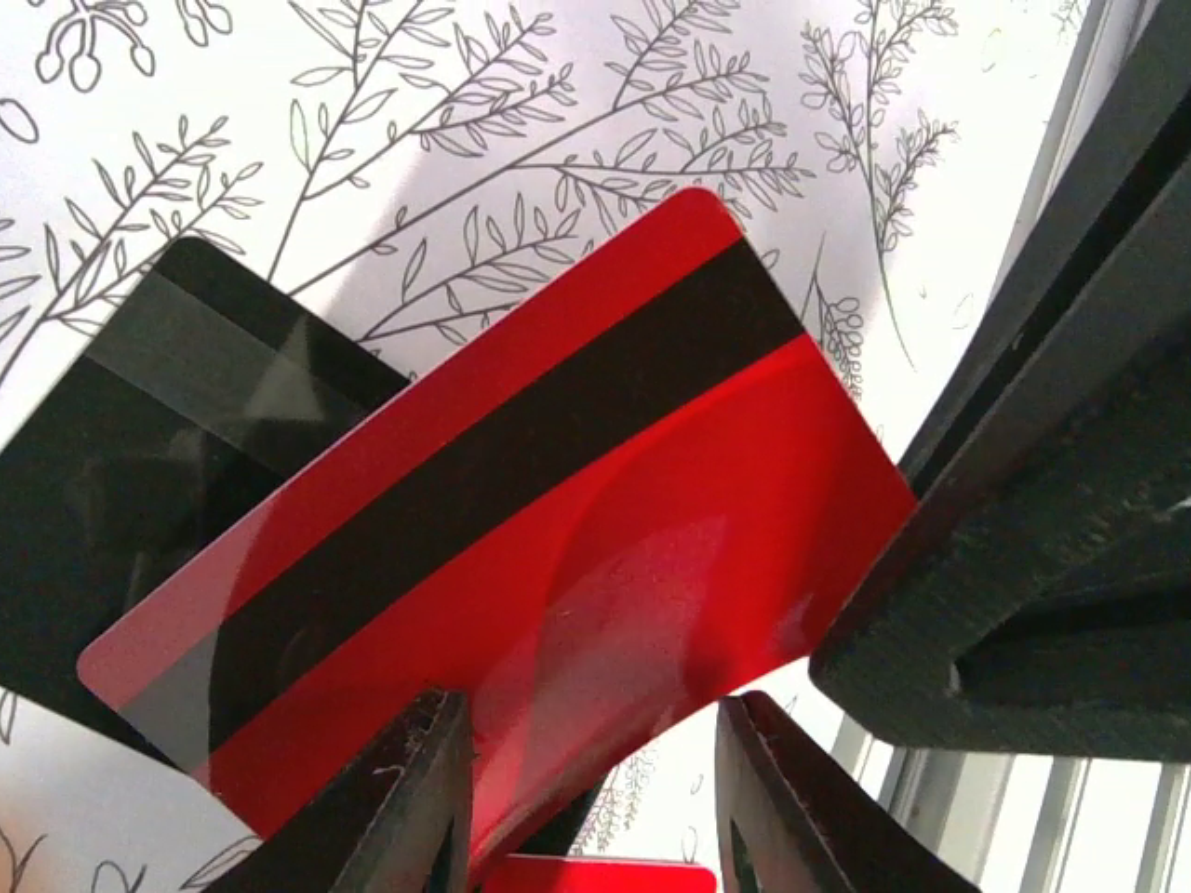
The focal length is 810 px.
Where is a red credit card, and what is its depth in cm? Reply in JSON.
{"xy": [587, 534], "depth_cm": 8.8}
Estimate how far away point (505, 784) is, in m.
0.098
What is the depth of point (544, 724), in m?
0.096
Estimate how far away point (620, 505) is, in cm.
8.7
